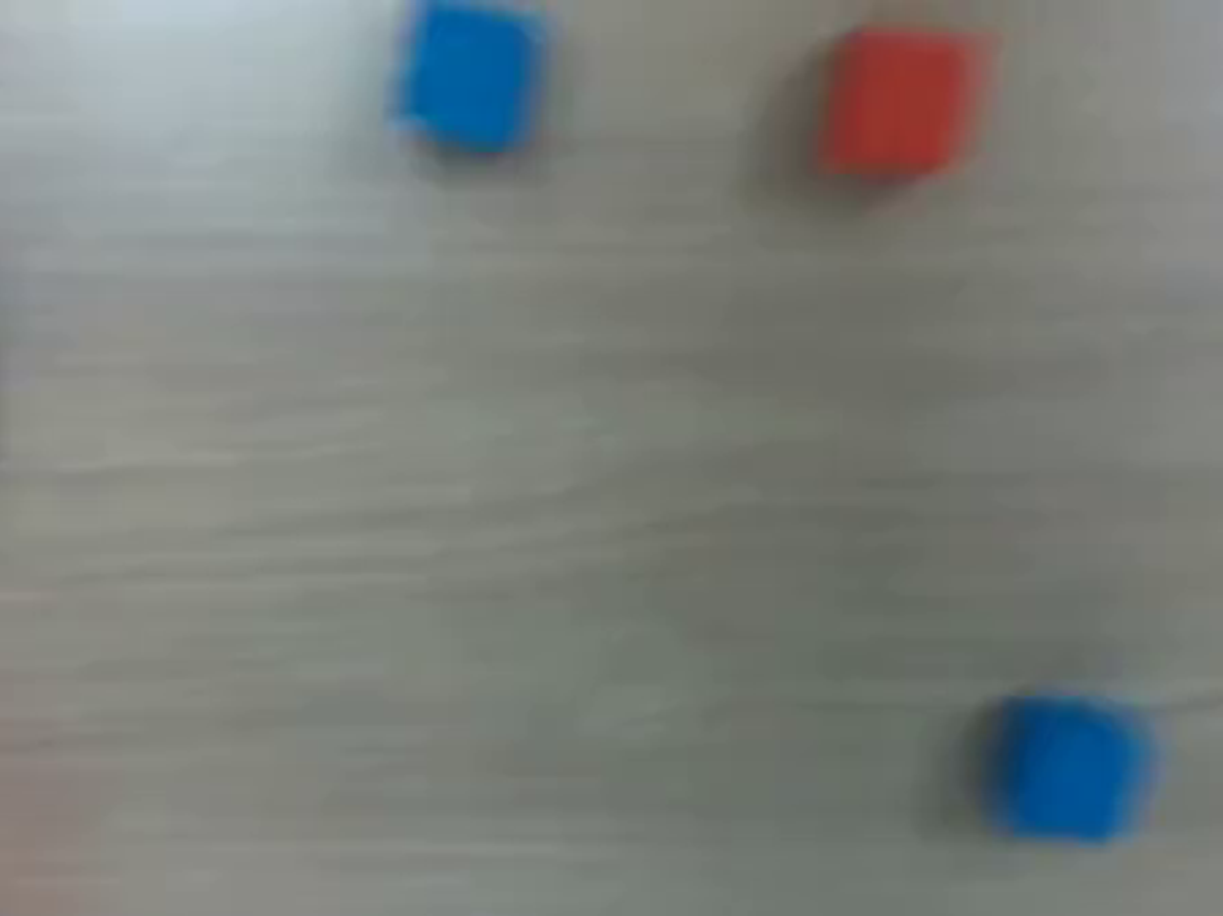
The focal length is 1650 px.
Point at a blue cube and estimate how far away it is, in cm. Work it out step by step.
Pixel: (468, 96)
Endpoints: (409, 68), (536, 87)
Size in the image = √((536 − 409)² + (87 − 68)²) = 128 px
Real size ≈ 2.6 cm
Depth = focal length × real size / size in the image = 1650 × 2.6 / 128 = 33.5 cm
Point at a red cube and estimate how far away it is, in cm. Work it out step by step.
Pixel: (903, 82)
Endpoints: (830, 94), (970, 112)
Size in the image = √((970 − 830)² + (112 − 94)²) = 141 px
Real size ≈ 3.0 cm
Depth = focal length × real size / size in the image = 1650 × 3.0 / 141 = 35.1 cm
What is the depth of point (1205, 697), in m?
0.394
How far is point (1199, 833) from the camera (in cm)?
40.4
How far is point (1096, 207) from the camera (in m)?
0.365
